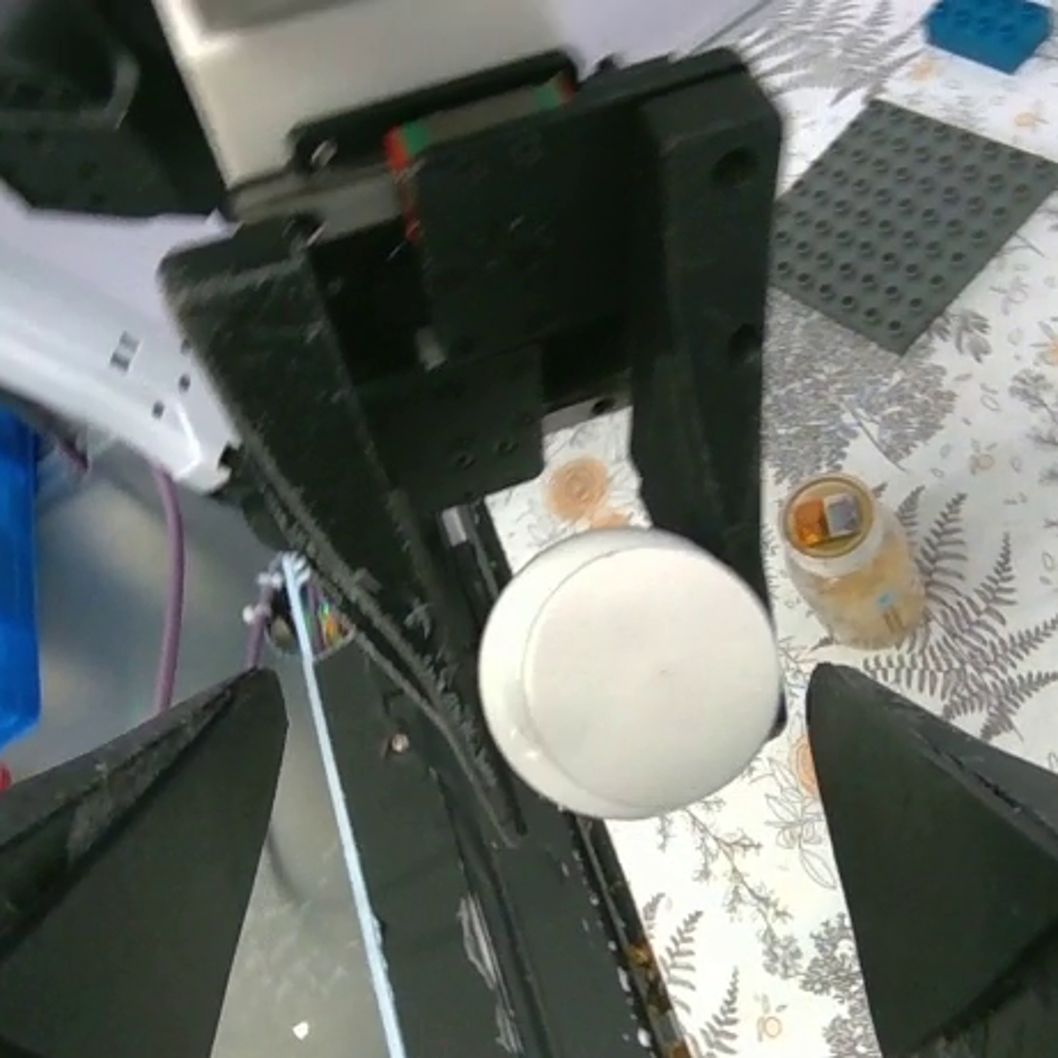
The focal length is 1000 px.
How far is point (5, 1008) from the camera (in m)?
0.074
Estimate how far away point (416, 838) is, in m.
0.526
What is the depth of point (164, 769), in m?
0.104
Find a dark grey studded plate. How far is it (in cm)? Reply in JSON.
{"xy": [919, 219], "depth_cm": 53.4}
